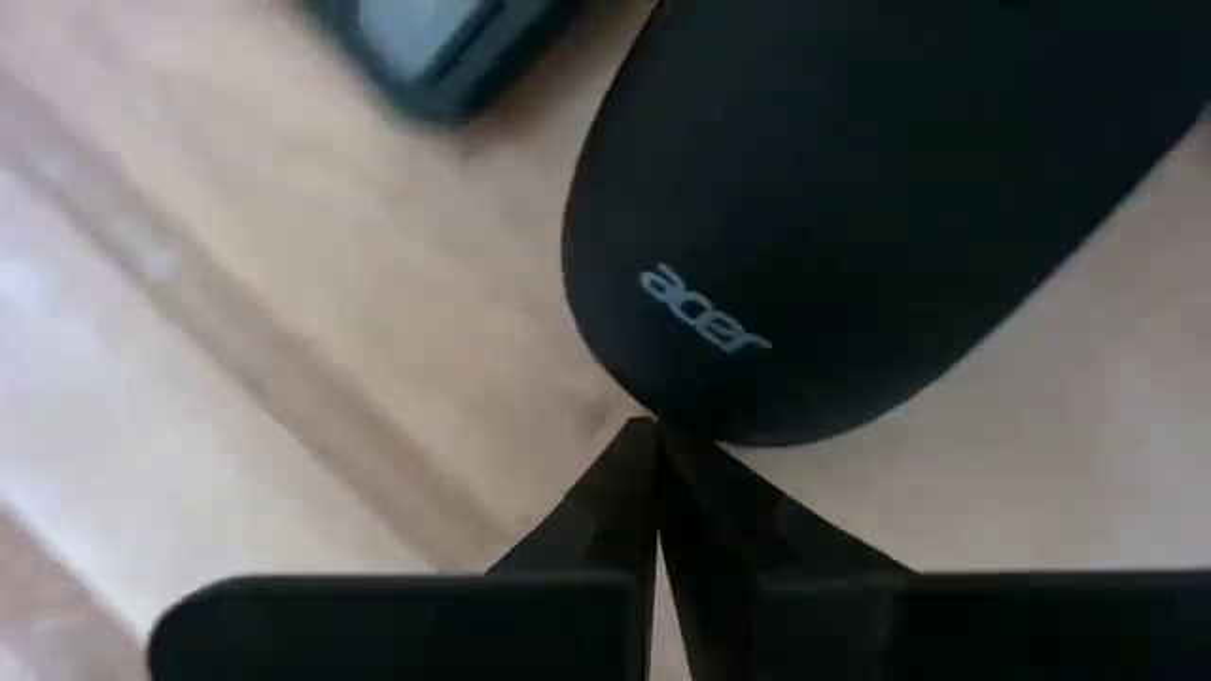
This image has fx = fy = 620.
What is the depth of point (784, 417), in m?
0.088
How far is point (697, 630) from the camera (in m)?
0.079
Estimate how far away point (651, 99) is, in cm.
8.0
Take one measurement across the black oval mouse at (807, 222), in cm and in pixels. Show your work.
Actual size ≈ 6.7 cm
Opposite edges: (566, 222), (1098, 222)
Apparent size = 1098 - 566 = 532 px
